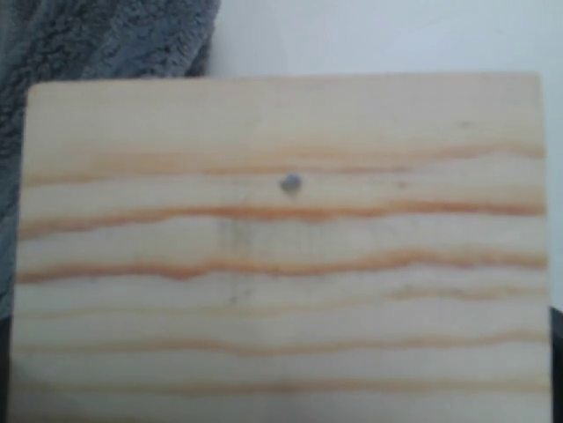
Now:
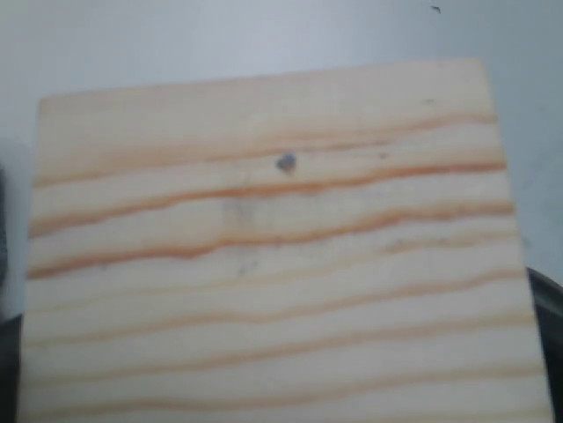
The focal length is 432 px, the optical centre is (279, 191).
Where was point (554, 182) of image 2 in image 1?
out of view
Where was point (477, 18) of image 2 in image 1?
out of view
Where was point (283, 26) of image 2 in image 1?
out of view
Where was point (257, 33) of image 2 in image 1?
out of view
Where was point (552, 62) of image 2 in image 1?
out of view
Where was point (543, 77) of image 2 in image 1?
out of view
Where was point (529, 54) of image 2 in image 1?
out of view
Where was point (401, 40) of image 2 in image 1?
out of view
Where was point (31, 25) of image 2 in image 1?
out of view
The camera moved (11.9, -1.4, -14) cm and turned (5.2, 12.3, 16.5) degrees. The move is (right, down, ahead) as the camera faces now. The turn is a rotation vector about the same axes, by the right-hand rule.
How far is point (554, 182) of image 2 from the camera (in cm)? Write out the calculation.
In image 1: out of view, so can't triangulate
Depth by eye ≈ 30.0 cm
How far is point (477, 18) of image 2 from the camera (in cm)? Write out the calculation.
In image 1: out of view, so can't triangulate
Depth by eye ≈ 31.6 cm
